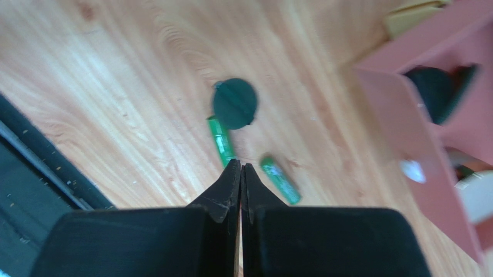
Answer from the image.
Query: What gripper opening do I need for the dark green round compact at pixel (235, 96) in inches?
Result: 1.9 in or so.
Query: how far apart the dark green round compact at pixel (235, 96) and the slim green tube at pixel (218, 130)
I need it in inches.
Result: Best guess: 1.6 in.
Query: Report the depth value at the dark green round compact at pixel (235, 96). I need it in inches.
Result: Maybe 10.4 in.
